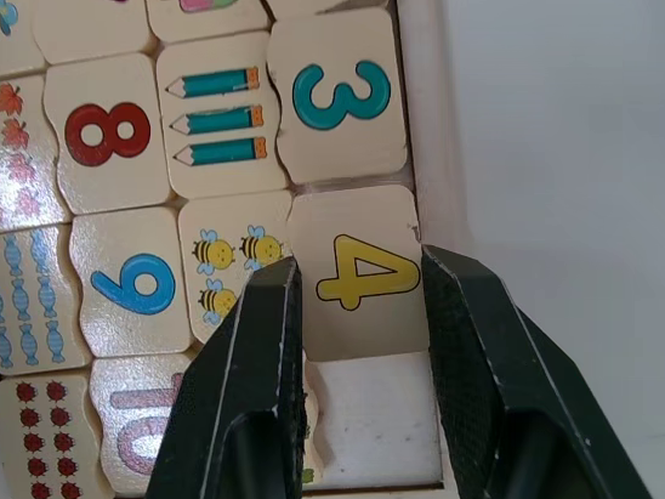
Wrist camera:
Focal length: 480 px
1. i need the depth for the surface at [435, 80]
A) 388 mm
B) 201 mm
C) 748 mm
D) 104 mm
D)
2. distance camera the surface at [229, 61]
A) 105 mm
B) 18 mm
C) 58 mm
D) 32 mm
A)
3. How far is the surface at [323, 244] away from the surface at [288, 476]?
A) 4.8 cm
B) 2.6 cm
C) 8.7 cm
A)
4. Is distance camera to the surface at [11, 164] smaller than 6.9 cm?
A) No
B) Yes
A)
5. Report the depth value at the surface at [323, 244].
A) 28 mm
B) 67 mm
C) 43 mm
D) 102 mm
D)
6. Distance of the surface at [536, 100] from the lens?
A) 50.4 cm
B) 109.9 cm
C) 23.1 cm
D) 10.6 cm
D)
